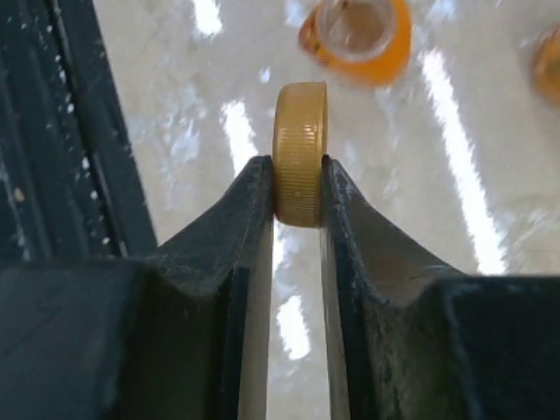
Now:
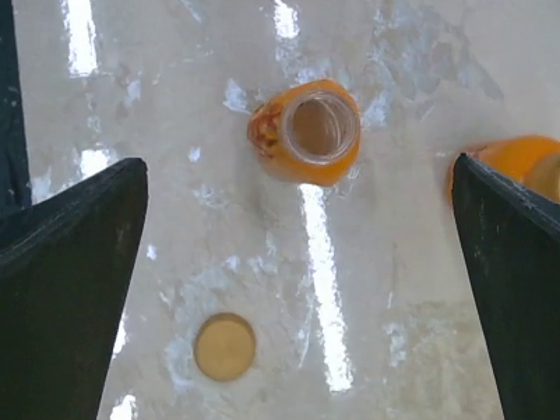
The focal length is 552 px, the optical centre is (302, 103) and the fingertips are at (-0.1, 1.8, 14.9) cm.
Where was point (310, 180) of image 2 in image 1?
[372, 82]
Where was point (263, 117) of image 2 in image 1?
[307, 25]
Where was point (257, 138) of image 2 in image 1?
[305, 46]
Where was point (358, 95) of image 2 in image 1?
out of view
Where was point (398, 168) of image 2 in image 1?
[476, 59]
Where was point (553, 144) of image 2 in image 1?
out of view
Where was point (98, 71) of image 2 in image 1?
[165, 12]
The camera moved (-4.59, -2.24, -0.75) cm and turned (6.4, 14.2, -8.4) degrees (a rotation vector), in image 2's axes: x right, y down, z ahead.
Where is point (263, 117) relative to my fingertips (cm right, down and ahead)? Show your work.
Match in image 1: (307, 25)
Lens distortion: small
With the camera's turn undone = (307, 25) rotated by (-6.4, -14.2, 8.4) degrees = (176, 77)
Disparity in x = 176 - 263 = -87 px
Pixels from centre = 176 - 302 = -126 px
Depth = (focal length * move right - pixels from centre * move ahead) / disparity = (552 * (-4.59) - (-126) * (-0.75)) / (-87) = (-2533.68 - 94.5) / (-87) = -2628.18 / (-87) = 30.2 cm
Right of the camera = (x - centre x) * depth / focal length = (263 - 302) * 30.2 / 552 = -2.1 cm
Down from the camera = (y - centre y) * depth / focal length = (117 - 103) * 30.2 / 552 = 0.8 cm
From the fingertips = (right, down, depth) - fingertips = (-2.1, 0.8, 30.2) - (-0.1, 1.8, 14.9) = (-2.0, -1.0, 15.3) cm
Would the fingertips close on that exact spot? no
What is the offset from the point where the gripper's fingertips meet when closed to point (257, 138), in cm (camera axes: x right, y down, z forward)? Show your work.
Match in image 1: (305, 46)
Lens distortion: small
With the camera's turn undone = (305, 46) rotated by (-6.4, -14.2, 8.4) degrees = (170, 98)
Disparity in x = 170 - 257 = -87 px
Pixels from centre = 170 - 302 = -132 px
Depth = (focal length * move right - pixels from centre * move ahead) / disparity = (552 * (-4.59) - (-132) * (-0.75)) / (-87) = (-2533.68 - 99) / (-87) = -2632.68 / (-87) = 30.3 cm
Right of the camera = (x - centre x) * depth / focal length = (257 - 302) * 30.3 / 552 = -2.5 cm
Down from the camera = (y - centre y) * depth / focal length = (138 - 103) * 30.3 / 552 = 1.9 cm
From the fingertips = (right, down, depth) - fingertips = (-2.5, 1.9, 30.3) - (-0.1, 1.8, 14.9) = (-2.4, 0.1, 15.4) cm
Would the fingertips close on that exact spot? no
